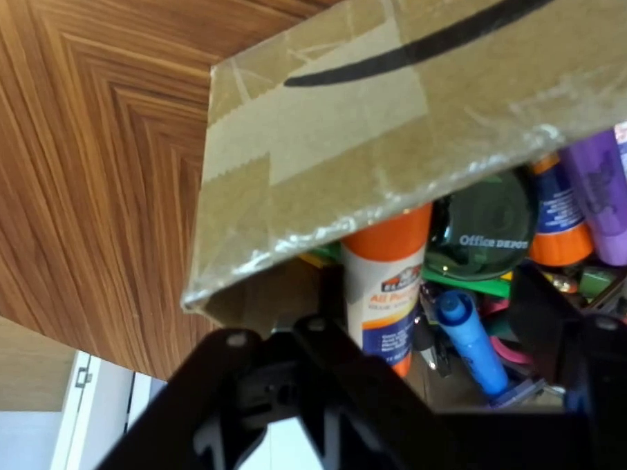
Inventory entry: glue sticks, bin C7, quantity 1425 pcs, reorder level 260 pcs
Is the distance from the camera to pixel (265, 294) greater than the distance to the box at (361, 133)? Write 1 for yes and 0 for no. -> 1
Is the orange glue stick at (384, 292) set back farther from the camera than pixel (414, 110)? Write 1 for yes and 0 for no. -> 1
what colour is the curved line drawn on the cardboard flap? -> The curved line is black.
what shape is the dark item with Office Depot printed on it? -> round, like a disc
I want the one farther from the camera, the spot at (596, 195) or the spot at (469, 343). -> The spot at (469, 343)
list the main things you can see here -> A cardboard box holding glue sticks, a blue pen or marker, a purple tube-like item and a round Office Depot item, plus a wood-grain surface and the black gripper.
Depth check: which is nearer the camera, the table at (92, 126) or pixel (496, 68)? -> Pixel (496, 68)
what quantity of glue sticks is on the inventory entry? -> The entry lists 1425 pcs of glue sticks.
